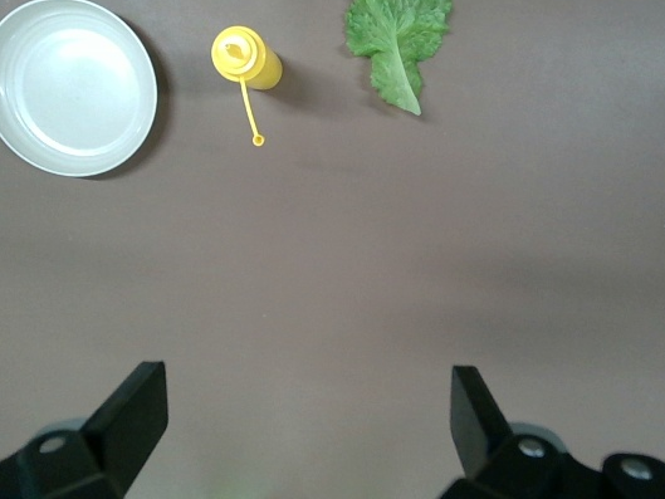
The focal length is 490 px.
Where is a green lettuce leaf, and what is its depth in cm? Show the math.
Position in the image: (396, 27)
Edge pixels: (346, 16), (437, 47)
Size in the image = sqrt((437 - 346)**2 + (47 - 16)**2) = 96 px
Actual size ~ 11.1 cm
Depth = focal length * actual size / size in the image = 490 * 11.1 / 96 = 56.7 cm
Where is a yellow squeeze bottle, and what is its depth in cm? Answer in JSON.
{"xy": [243, 58], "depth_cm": 41.9}
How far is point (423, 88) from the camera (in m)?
0.570
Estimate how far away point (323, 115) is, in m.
0.575
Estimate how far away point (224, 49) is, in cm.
41.5
